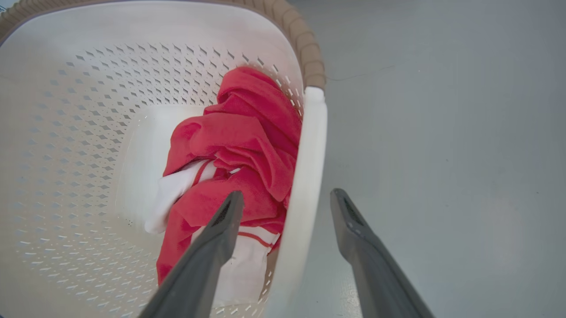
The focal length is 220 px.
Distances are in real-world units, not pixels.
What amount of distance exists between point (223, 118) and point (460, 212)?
0.747 feet

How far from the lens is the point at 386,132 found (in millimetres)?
220

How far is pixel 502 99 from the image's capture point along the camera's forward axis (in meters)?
0.199

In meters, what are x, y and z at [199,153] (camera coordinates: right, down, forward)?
(-0.053, -0.004, 0.139)

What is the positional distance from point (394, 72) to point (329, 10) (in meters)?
0.106

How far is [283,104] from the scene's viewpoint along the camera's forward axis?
5.41 inches

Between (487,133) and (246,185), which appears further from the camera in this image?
(487,133)

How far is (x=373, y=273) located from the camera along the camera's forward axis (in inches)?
2.50

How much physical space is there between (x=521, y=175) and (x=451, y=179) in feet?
0.204

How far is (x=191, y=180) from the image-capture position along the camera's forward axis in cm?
15.5

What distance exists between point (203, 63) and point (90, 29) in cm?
8.7

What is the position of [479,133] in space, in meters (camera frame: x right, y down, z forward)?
(0.190, -0.025, 0.202)

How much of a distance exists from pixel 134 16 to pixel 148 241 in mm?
236

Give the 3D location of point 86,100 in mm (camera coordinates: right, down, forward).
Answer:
(-207, -62, 221)

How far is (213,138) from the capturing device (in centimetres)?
13.1

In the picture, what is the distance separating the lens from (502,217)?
0.623 feet

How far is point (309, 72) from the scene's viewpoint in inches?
3.51

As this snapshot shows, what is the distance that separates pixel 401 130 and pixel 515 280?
16.9cm

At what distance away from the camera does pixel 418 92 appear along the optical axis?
0.714ft

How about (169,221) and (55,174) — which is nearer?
(169,221)

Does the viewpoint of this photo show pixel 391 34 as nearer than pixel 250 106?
No
